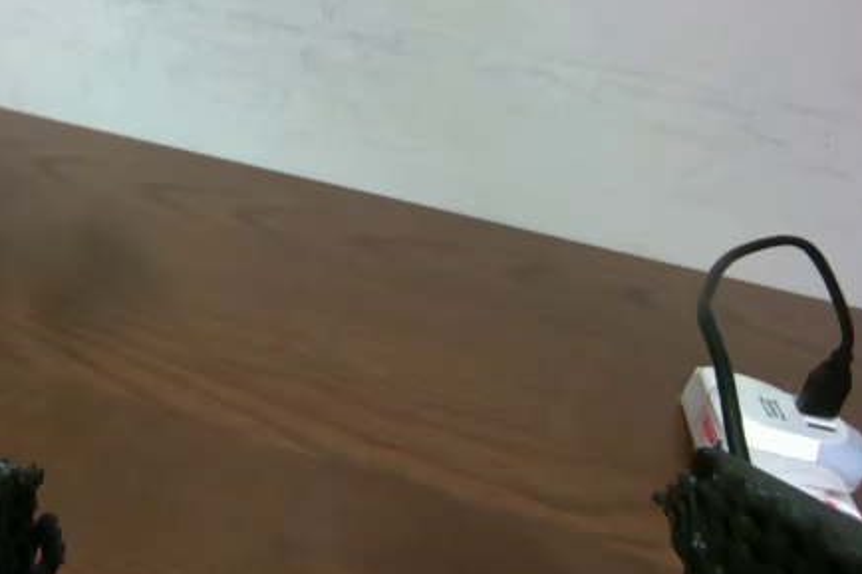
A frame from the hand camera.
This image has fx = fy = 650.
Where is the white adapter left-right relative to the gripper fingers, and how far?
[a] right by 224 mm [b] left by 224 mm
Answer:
[a] right by 224 mm
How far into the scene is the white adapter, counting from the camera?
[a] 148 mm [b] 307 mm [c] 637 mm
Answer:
[b] 307 mm
